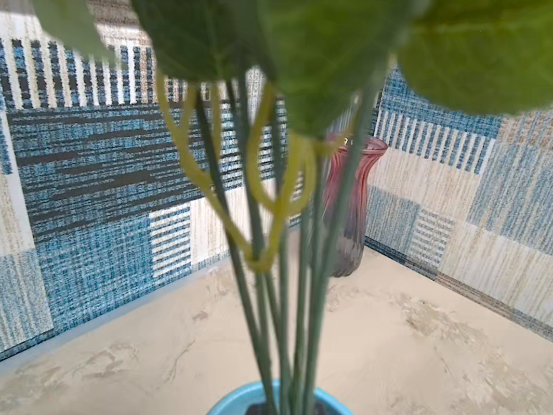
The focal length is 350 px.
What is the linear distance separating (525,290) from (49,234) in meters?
0.728

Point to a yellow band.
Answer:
(264,202)

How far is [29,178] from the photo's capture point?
38.6 centimetres

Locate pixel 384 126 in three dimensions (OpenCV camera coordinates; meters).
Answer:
(0.217, -0.151, 0.700)

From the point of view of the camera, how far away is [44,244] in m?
0.418

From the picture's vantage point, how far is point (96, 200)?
44.7 cm

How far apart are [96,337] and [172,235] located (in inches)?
6.80

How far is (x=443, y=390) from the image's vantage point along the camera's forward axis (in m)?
0.419

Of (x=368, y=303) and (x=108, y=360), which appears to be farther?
(x=368, y=303)

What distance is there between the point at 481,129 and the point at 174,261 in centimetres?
55.0

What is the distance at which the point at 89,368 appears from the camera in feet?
1.298

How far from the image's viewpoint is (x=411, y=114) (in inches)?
25.80

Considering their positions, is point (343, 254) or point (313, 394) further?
point (343, 254)

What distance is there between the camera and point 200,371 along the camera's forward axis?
407 mm

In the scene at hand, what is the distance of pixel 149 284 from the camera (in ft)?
1.799

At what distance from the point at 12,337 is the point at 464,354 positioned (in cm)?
58.7

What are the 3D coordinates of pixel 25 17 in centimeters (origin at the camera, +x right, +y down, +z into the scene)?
(-23.4, -16.6, 34.0)

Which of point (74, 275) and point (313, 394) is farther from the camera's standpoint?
point (74, 275)
